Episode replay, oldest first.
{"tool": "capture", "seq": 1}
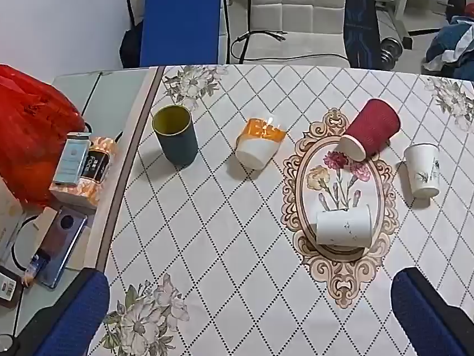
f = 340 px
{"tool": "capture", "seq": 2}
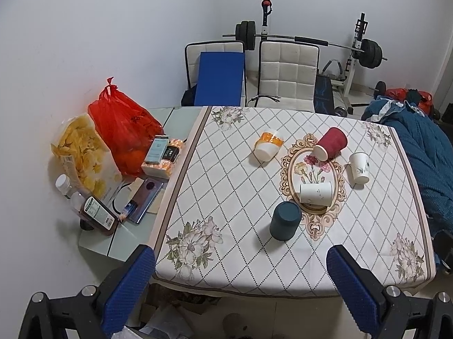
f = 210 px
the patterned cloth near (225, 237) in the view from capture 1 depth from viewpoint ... 57 cm
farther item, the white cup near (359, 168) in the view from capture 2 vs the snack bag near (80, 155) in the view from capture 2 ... The white cup
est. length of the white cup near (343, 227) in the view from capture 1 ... 9 cm
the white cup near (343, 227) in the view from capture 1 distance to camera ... 50 cm
